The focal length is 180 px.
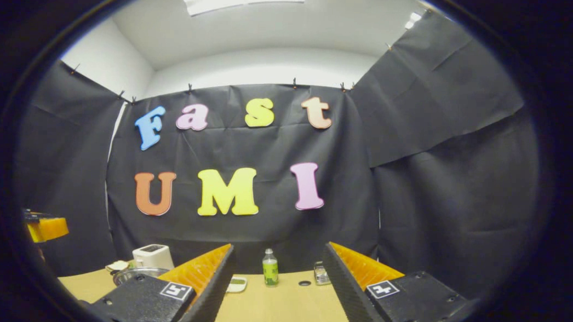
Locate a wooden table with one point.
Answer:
(280, 311)

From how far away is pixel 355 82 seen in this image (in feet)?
4.598

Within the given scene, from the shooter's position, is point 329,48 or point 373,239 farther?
point 329,48

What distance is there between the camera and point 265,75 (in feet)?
5.605

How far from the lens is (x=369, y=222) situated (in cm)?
94.0

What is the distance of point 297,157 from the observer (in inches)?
42.32

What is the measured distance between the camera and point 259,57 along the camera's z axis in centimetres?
183.9

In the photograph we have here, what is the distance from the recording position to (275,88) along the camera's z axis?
4.042 feet

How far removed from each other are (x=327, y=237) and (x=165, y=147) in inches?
46.79

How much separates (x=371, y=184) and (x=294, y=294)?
836 millimetres

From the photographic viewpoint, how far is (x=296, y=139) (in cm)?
110.0

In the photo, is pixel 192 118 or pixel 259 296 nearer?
pixel 259 296

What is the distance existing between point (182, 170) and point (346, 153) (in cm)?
103.5

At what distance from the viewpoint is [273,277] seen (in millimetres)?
564

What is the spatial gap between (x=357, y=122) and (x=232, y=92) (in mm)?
934

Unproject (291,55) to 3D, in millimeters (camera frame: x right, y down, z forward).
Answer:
(90, -1559, 1909)

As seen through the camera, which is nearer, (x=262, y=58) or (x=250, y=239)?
(x=250, y=239)

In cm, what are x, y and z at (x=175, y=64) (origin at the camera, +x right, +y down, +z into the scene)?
(-155.1, -166.4, 181.4)
